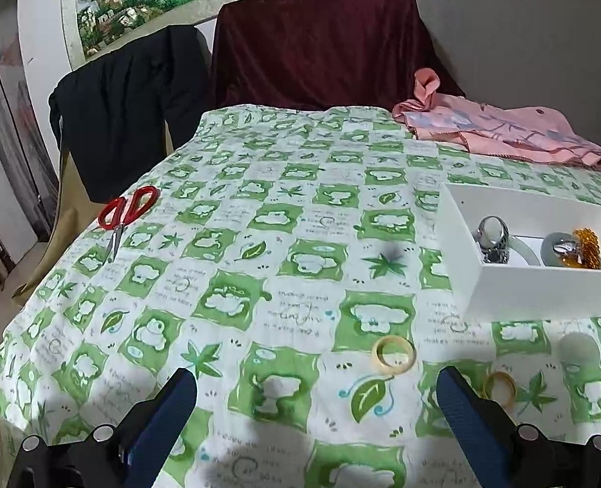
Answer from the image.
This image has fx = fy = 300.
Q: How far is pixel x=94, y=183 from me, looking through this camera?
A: 759mm
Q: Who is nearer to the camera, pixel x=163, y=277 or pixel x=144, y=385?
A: Pixel x=144, y=385
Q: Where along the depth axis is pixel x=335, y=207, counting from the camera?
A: 266mm
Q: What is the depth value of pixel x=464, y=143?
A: 364mm
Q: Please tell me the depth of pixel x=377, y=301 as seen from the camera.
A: 174mm
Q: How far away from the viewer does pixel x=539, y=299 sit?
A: 133mm
